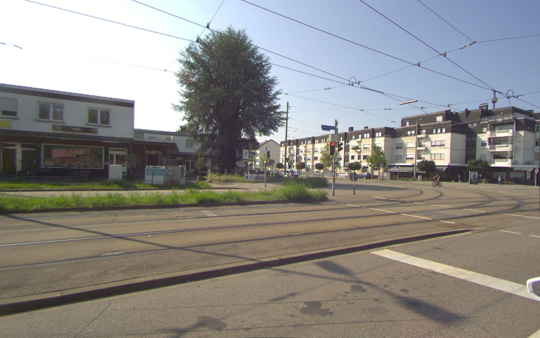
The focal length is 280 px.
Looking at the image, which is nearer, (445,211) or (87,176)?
(445,211)

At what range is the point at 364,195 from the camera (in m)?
16.4

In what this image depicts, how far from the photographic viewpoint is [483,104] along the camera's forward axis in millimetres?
63585

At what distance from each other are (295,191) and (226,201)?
11.9 ft

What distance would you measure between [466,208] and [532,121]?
6296 cm

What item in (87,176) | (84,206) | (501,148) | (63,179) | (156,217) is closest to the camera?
(156,217)

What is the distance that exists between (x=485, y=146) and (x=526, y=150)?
7122mm

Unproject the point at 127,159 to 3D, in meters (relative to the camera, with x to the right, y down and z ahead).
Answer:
(-13.90, -1.07, 26.59)

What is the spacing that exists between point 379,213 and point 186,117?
29.8m

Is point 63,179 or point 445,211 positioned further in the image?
point 63,179

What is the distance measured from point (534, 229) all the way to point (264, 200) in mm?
8940

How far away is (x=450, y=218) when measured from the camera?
9.45m

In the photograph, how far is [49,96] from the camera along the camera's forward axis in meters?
22.1

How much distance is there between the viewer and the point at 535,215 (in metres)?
10.5

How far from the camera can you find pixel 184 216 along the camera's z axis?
830cm

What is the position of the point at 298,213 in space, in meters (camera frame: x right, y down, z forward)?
(0.89, 1.39, 9.48)

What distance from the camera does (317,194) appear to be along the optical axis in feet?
46.9

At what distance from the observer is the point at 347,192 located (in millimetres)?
18435

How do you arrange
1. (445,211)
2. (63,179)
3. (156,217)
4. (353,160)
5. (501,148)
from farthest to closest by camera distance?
(353,160) → (501,148) → (63,179) → (445,211) → (156,217)

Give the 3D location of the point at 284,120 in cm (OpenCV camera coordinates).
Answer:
(201, -761, 4346)

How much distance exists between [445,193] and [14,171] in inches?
1372

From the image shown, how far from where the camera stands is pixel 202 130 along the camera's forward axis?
3661cm

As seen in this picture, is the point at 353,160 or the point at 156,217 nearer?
the point at 156,217
